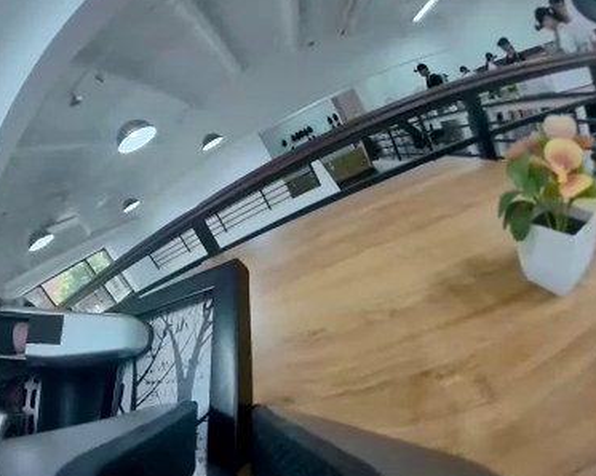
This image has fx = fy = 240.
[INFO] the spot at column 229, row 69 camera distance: 441 cm
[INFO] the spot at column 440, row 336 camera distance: 22 cm
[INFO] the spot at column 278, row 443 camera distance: 7 cm
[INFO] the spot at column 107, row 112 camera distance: 302 cm
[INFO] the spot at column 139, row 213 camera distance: 559 cm
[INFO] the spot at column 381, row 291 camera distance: 32 cm
